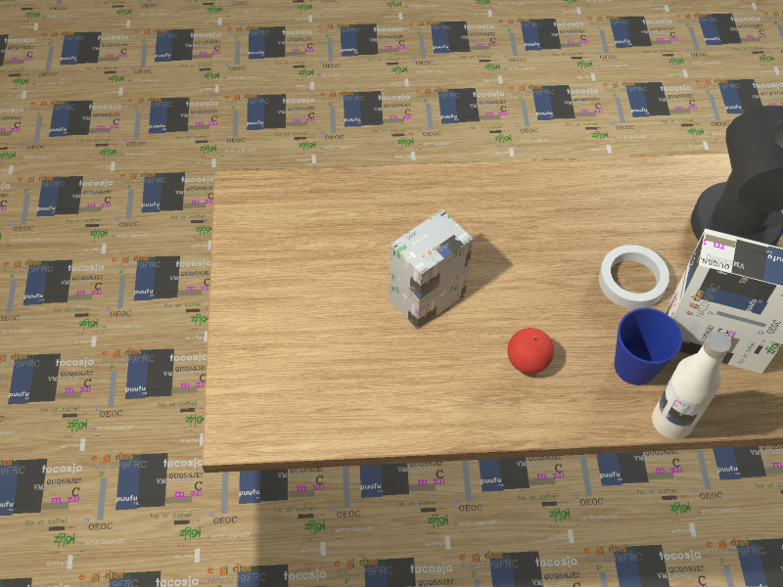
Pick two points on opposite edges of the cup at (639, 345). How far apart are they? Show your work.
Physical size ≈ 10.8 cm
Edge pixels: (615, 370), (669, 316)
Size in the image = √((669 - 615)² + (370 - 316)²) = 76 px
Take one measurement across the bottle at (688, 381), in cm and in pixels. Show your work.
Physical size ≈ 5.7 cm
Edge pixels: (674, 372), (713, 396)
Size in the image = √((713 - 674)² + (396 - 372)²) = 46 px
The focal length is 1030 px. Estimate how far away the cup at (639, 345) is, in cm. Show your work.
Depth = focal length · physical size / size in the image = 1030 · 10.8 / 76 = 146.4 cm
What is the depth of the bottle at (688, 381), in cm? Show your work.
Depth = focal length · physical size / size in the image = 1030 · 5.7 / 46 = 127.6 cm
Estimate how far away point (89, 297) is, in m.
2.357
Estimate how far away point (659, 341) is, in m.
1.496
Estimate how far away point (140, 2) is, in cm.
287.0
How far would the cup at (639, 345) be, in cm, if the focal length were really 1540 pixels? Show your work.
Depth = focal length · physical size / size in the image = 1540 · 10.8 / 76 = 218.8 cm
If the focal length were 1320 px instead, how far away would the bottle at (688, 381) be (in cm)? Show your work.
Depth = focal length · physical size / size in the image = 1320 · 5.7 / 46 = 163.6 cm
